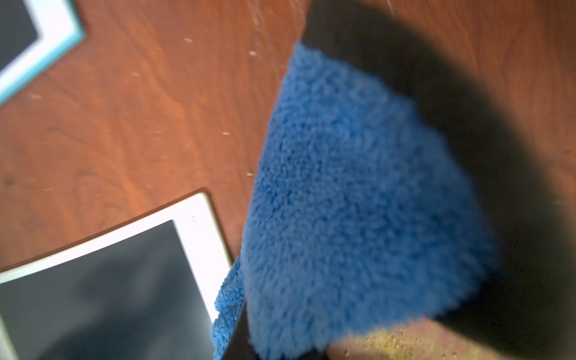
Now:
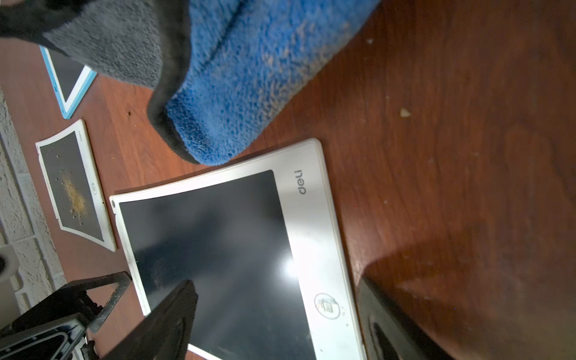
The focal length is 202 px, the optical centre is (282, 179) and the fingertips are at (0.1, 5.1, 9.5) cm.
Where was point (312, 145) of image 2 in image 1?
[201, 195]
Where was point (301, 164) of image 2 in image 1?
[193, 210]
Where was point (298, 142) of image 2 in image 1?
[191, 195]
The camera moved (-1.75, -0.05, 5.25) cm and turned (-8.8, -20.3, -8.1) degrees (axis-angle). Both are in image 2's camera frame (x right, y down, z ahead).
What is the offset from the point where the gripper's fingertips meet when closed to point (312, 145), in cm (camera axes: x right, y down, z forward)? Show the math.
Same point in image 1: (201, 195)
Lens distortion: small
With the camera's turn undone = (201, 195) rotated by (8.8, 20.3, 8.1) degrees = (277, 158)
Shift in x = 277 - 312 = -35 px
Pixels from centre = 277 - 282 = -5 px
Depth = (focal length * move right - pixels from centre * move ahead) / shift = (202 * (-1.75) - (-5) * 5.25) / (-35) = (-353.5 - (-26.25)) / (-35) = -327.25 / (-35) = 9.3 cm
Right of the camera ~ 1.4 cm
Down from the camera ~ -1.4 cm
From the fingertips = (right, down, depth) - fingertips = (1.4, -1.4, 9.3) - (0.1, 5.1, 9.5) = (1.3, -6.5, -0.2) cm
Would closing now pinch that exact spot? no
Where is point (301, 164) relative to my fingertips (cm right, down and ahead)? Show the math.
Same point in image 1: (193, 210)
Lens distortion: small
With the camera's turn undone = (193, 210) rotated by (8.8, 20.3, 8.1) degrees = (269, 170)
Shift in x = 269 - 301 = -32 px
Pixels from centre = 269 - 282 = -13 px
Depth = (focal length * move right - pixels from centre * move ahead) / shift = (202 * (-1.75) - (-13) * 5.25) / (-32) = (-353.5 - (-68.25)) / (-32) = -285.25 / (-32) = 8.9 cm
Right of the camera = (x - centre x) * depth / focal length = (301 - 282) * 8.9 / 202 = 0.8 cm
Down from the camera = (y - centre y) * depth / focal length = (164 - 179) * 8.9 / 202 = -0.7 cm
From the fingertips = (right, down, depth) - fingertips = (0.8, -0.7, 8.9) - (0.1, 5.1, 9.5) = (0.7, -5.8, -0.6) cm
Would closing now pinch that exact spot? no
